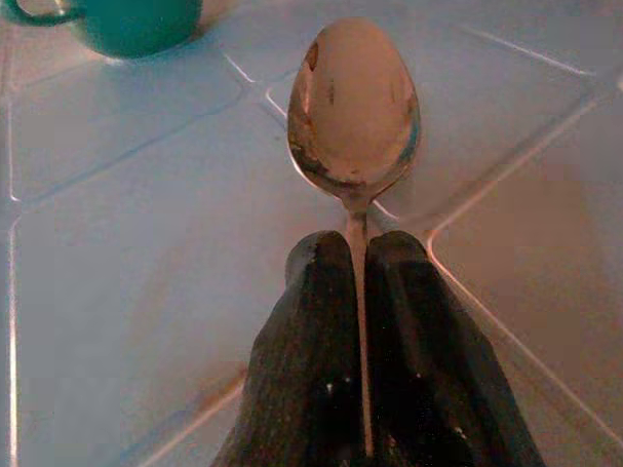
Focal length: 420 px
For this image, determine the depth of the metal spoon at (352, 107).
roughly 0.121 meters
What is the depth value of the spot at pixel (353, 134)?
roughly 0.120 meters
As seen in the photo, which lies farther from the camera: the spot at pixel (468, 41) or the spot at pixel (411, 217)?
the spot at pixel (468, 41)
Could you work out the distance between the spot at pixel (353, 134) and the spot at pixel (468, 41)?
roughly 0.107 meters
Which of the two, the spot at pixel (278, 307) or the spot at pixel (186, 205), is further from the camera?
the spot at pixel (186, 205)
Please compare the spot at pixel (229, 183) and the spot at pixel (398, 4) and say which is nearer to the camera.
the spot at pixel (229, 183)
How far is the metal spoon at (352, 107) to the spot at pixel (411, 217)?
roughly 0.036 meters
